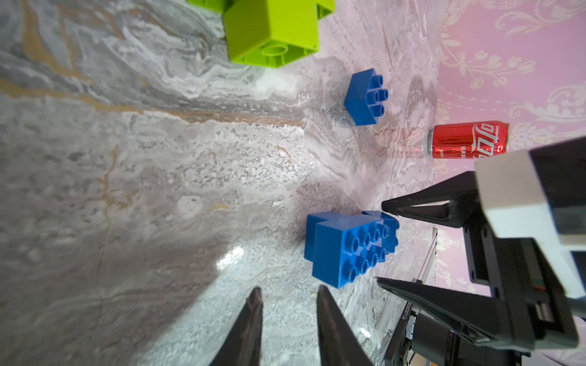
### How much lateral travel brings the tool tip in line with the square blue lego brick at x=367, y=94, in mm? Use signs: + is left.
-63

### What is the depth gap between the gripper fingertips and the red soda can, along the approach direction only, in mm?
297

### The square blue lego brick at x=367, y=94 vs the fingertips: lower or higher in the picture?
higher

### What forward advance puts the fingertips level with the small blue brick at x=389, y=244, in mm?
66

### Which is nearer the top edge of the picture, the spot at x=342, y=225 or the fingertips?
the spot at x=342, y=225

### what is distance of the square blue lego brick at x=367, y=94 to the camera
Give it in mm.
169

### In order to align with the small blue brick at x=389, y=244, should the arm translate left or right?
right

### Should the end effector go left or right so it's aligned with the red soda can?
right

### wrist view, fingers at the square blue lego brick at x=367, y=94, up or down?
up

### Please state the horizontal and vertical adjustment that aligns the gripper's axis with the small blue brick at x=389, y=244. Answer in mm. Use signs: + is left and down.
[-81, 33]

